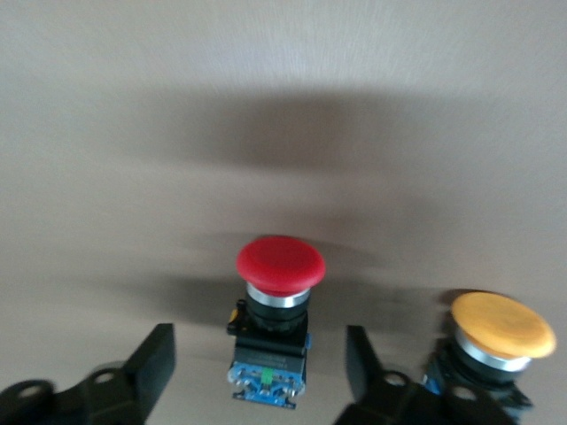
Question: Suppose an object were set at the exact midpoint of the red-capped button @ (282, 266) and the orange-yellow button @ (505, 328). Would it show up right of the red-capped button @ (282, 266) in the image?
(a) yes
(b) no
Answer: (a)

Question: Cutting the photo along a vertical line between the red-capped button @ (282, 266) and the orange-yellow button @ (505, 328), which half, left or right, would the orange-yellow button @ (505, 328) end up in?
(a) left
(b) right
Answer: (b)

